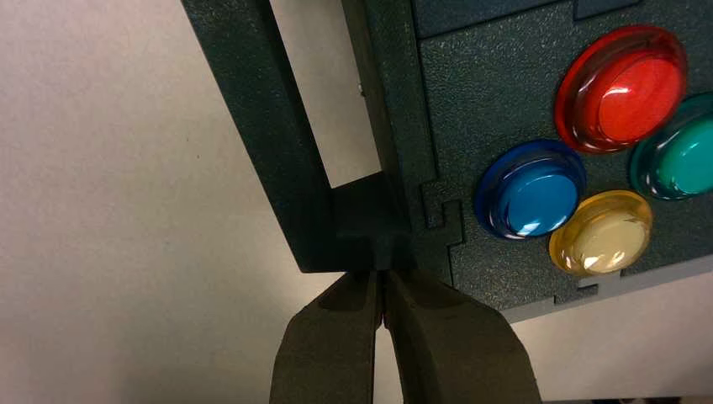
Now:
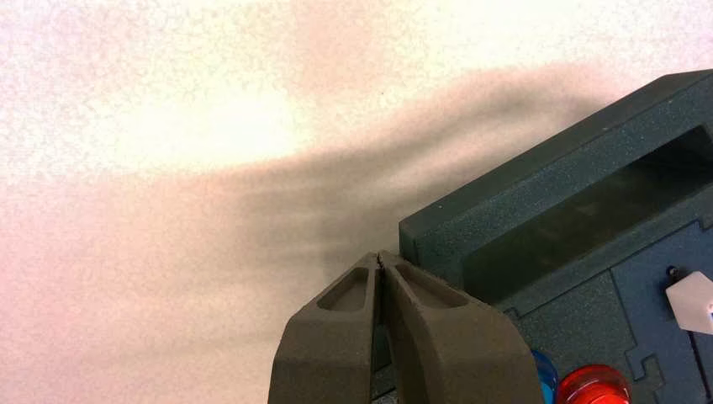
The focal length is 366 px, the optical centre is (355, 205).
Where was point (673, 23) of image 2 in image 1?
out of view
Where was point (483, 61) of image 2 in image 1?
out of view
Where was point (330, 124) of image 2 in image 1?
out of view
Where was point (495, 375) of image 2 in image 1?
on the gripper
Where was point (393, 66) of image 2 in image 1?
out of view
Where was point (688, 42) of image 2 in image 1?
out of view
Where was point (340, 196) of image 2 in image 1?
out of view
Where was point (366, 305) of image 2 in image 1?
on the gripper
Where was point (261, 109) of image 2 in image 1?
out of view
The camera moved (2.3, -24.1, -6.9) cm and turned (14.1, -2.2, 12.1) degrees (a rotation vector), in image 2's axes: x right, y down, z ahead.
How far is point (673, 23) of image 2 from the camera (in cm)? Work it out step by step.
In image 1: out of view, so can't triangulate
Depth ≈ 19.7 cm
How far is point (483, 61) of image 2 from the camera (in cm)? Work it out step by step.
In image 1: out of view, so can't triangulate
Depth ≈ 18.7 cm
